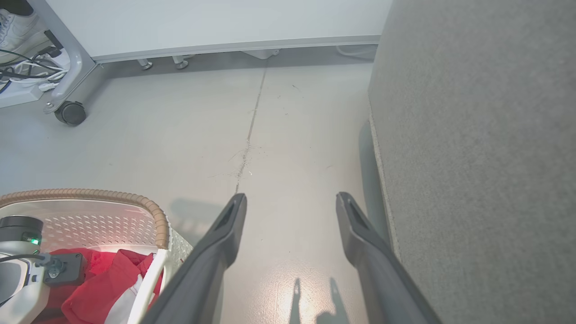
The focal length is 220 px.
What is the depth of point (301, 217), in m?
0.361
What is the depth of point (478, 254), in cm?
11.1
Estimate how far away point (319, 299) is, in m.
0.296
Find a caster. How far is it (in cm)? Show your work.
Position in the image: (70, 112)
Endpoints: (63, 122), (81, 103)
Apparent span = √((81 - 63)² + (122 - 103)²) = 26 px
Physical span ≈ 6.2 cm
Depth = focal length · physical span / apparent span = 220 · 6.2 / 26 = 52.5 cm
